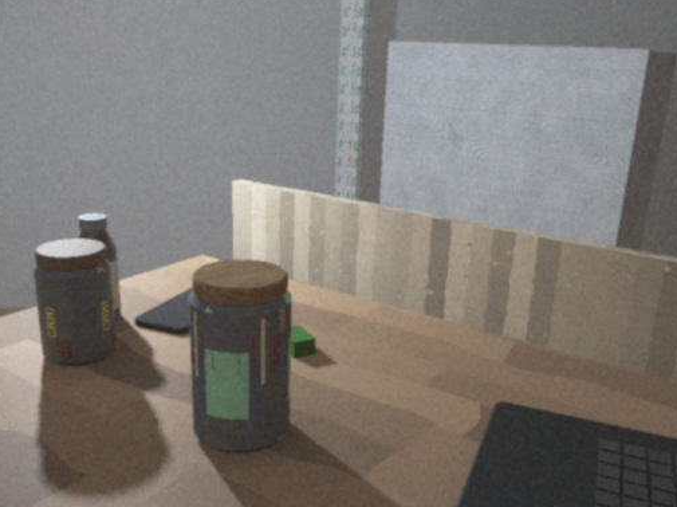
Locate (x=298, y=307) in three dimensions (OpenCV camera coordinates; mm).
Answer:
(-51, 69, 849)

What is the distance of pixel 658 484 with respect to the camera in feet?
1.63

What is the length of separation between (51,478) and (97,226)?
12.78 inches

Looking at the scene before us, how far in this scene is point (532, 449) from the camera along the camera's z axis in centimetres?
53.8

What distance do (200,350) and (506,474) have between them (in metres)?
0.25

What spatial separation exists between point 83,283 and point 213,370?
0.689 ft

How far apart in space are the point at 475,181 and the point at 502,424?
1370 millimetres

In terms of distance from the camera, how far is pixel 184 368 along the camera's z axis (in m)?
0.68

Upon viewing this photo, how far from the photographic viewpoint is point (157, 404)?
1.995ft

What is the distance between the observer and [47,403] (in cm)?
60.3

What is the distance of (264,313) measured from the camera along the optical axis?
1.657 ft

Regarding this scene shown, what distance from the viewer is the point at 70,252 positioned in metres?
0.65

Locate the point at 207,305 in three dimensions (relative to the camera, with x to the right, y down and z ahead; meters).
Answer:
(-0.099, 0.039, 0.507)

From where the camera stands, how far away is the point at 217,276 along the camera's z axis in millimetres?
520

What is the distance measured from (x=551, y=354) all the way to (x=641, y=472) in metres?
0.24

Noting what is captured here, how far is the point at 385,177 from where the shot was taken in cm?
203.6

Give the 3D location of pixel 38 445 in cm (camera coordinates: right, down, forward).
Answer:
(-24.2, 15.5, 53.9)

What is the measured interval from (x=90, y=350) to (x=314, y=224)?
42.9cm
